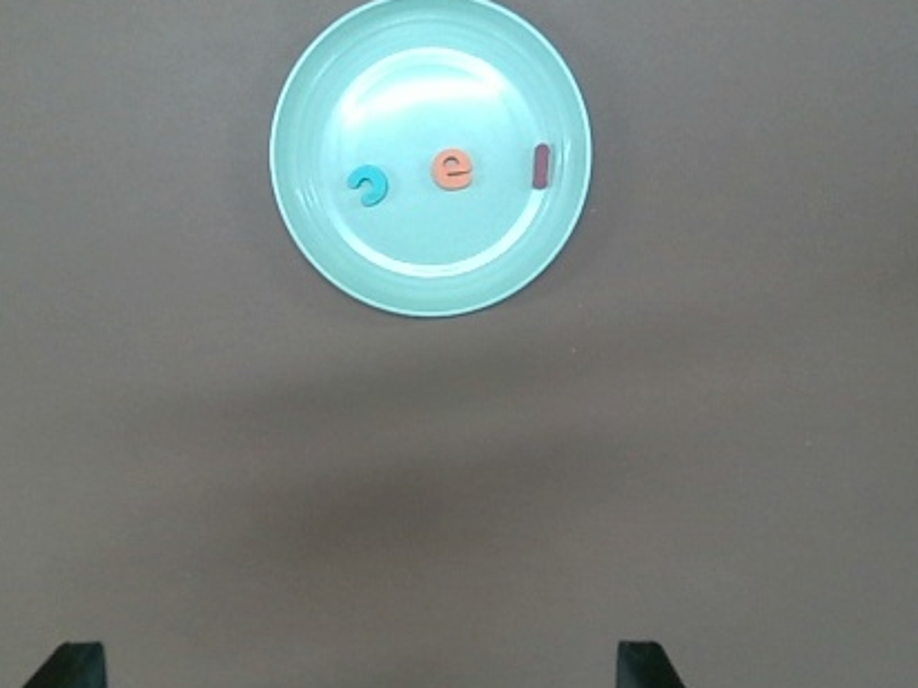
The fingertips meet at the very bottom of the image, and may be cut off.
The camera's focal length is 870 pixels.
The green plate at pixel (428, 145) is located 42.4 cm from the end effector's fingertips.
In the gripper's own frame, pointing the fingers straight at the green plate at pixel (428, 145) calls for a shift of 1.6 cm right and 14.8 cm up.
